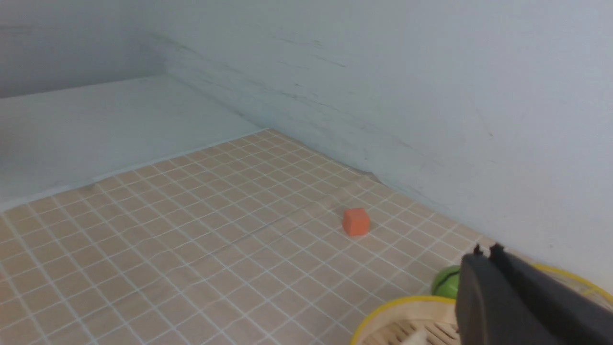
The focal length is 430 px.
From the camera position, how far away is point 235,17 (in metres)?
1.180

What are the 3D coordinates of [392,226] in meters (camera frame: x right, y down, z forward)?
(0.144, 0.085, 0.807)

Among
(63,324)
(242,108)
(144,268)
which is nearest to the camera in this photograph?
(63,324)

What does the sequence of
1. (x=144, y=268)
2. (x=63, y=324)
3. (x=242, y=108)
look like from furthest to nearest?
(x=242, y=108), (x=144, y=268), (x=63, y=324)

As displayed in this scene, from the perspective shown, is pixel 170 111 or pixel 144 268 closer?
pixel 144 268

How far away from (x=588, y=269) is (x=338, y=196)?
0.447m

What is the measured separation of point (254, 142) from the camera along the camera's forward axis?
112.4 cm

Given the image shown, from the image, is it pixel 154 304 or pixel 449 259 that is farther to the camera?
pixel 449 259

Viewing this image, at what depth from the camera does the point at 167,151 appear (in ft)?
3.506

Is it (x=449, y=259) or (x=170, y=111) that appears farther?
(x=170, y=111)

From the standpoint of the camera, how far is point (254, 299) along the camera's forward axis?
2.072 feet

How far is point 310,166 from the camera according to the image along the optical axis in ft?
3.330

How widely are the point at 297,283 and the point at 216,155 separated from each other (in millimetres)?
496

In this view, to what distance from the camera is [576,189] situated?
65.5 cm

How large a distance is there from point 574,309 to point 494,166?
70.5 cm

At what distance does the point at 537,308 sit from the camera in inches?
3.37

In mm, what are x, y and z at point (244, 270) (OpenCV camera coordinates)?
(-113, 142, 687)

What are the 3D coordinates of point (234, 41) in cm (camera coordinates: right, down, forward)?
(-22.6, -38.6, 121.1)

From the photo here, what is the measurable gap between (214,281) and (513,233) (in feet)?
1.657

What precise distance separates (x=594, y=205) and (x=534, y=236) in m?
0.109

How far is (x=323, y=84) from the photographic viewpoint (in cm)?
99.2

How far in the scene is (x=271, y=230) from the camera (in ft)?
2.575

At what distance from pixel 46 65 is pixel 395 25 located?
1.266m
